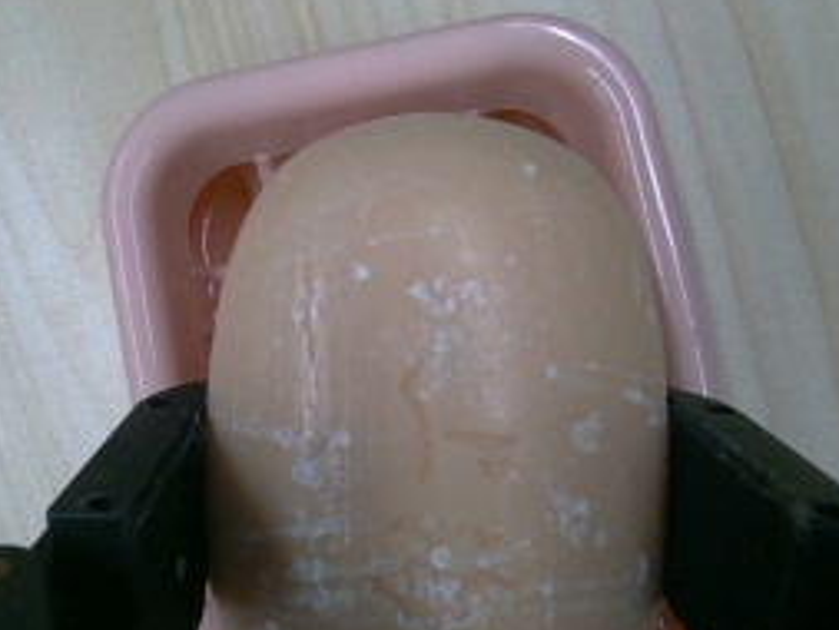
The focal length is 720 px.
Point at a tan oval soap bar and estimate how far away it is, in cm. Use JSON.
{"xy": [439, 399], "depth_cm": 7.3}
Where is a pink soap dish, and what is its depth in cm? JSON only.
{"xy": [522, 71], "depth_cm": 10.8}
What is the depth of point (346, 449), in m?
0.074
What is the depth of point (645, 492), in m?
0.080
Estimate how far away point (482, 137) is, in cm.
8.1
